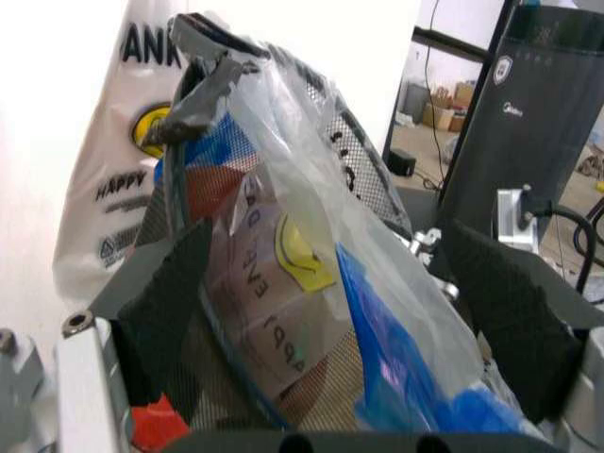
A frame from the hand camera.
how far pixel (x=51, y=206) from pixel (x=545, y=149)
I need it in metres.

0.850

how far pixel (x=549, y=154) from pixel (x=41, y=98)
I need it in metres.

0.842

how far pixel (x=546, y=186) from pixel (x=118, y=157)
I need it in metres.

0.789

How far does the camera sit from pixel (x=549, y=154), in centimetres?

61.7

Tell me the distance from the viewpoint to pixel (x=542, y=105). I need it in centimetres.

60.6

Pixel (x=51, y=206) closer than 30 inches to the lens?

Yes.

